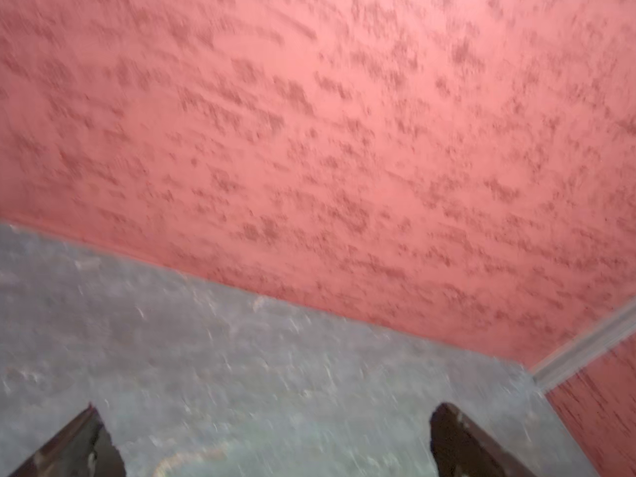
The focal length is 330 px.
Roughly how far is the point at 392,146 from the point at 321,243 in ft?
0.594

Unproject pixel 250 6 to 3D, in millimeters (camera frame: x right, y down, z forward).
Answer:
(-75, -237, 353)

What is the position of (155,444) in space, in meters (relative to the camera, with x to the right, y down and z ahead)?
(-0.177, 0.209, 0.340)

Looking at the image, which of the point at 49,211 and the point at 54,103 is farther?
the point at 49,211

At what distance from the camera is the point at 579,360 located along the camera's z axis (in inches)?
33.02

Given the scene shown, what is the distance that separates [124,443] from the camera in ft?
1.065

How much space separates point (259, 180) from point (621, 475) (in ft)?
2.856

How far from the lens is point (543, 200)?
0.578 m

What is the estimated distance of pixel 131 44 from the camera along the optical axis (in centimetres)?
35.3

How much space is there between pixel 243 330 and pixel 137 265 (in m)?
0.193

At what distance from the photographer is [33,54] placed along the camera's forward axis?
1.113 feet

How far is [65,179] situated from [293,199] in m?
0.333

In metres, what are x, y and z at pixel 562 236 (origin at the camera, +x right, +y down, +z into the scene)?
(0.404, -0.004, 0.631)

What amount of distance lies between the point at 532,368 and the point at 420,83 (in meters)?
0.754

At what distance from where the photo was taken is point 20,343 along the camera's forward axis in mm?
332

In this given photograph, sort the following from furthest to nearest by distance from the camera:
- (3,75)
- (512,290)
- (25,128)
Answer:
(512,290)
(25,128)
(3,75)

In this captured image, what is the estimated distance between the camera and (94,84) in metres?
0.369

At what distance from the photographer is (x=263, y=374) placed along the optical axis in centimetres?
47.7

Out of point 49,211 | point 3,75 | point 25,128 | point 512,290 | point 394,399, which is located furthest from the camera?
point 512,290

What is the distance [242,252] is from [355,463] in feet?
1.067

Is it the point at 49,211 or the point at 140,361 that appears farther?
the point at 49,211

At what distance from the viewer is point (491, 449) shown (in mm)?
82
